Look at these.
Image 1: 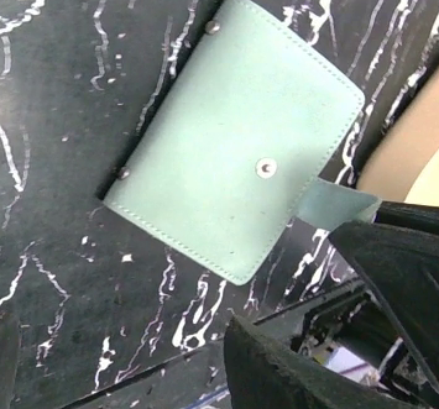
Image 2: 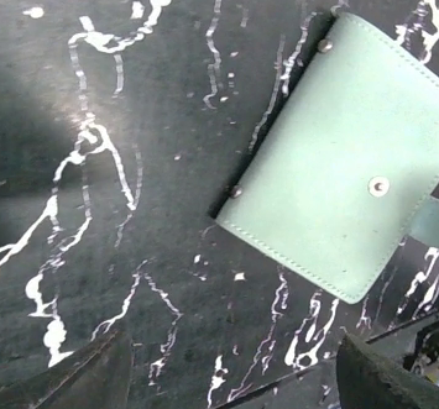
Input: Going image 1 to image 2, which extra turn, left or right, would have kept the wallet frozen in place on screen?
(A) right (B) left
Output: (A)
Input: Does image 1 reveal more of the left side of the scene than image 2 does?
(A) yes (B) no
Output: (B)
